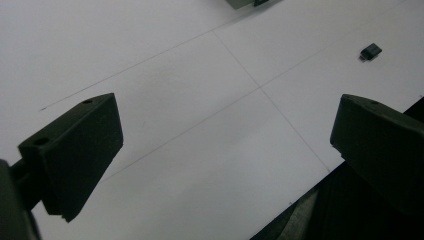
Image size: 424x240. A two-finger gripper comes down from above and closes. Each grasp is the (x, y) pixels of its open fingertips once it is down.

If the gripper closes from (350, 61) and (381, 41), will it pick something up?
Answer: Yes

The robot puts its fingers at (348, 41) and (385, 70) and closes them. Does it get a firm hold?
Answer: Yes

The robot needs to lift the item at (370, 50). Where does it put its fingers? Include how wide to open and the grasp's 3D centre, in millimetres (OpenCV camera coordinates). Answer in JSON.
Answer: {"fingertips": [[357, 43], [380, 64]], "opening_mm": 37, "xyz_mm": [190, -80, 260]}

